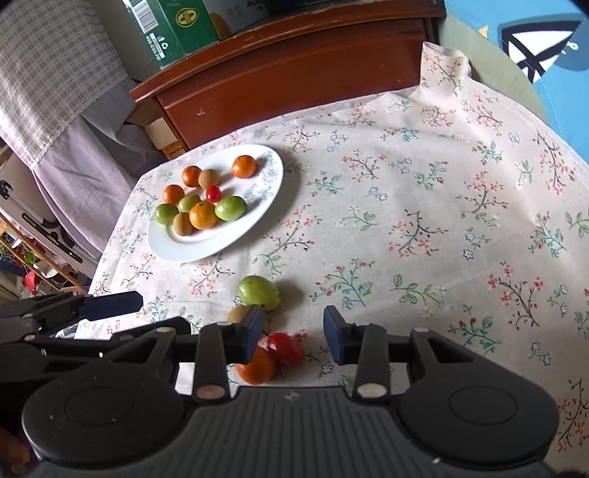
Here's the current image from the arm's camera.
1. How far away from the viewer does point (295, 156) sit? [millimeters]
roughly 351 millimeters
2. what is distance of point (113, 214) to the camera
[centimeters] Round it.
roughly 62 centimeters
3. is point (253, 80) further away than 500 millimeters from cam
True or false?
false
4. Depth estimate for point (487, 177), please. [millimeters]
roughly 236 millimeters
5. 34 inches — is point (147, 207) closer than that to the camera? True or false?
true
